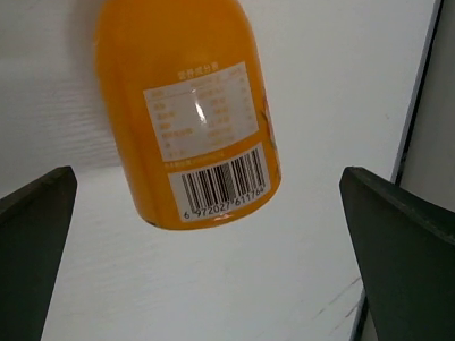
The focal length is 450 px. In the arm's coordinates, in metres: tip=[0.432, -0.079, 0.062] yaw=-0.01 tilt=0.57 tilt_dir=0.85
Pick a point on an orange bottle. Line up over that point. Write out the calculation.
Orange bottle: pixel (177, 62)
Going straight down, the gripper lands at: (197, 165)
Offset right in the image ≈ -0.002 m
Offset up in the image ≈ 0.035 m
Image right, in the arm's axes = (cos(yaw), sin(yaw)) = (cos(-0.01), sin(-0.01)) = (1.000, -0.010)
Image up, in the arm's axes = (-sin(yaw), cos(yaw)) = (0.010, 1.000)
Move = offset right * image right + offset up * image up = -0.002 * (1.000, -0.010) + 0.035 * (0.010, 1.000) = (-0.002, 0.035) m
Goal = tip + move = (0.432, -0.079) + (-0.002, 0.035) = (0.430, -0.044) m
Length of the move = sqrt((-0.002)^2 + 0.035^2) = 0.035 m
Lined up to begin with (within 0.02 m)? 0.035 >= 0.02, so no
